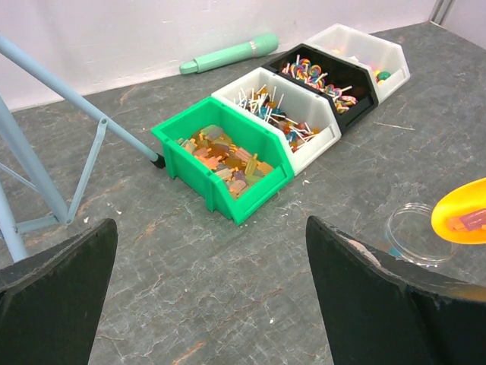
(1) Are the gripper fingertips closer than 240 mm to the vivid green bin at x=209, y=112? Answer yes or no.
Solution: No
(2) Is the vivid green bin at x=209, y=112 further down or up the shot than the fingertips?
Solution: Up
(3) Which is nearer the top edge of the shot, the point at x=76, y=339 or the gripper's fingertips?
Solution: The gripper's fingertips
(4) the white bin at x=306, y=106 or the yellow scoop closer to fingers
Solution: The yellow scoop
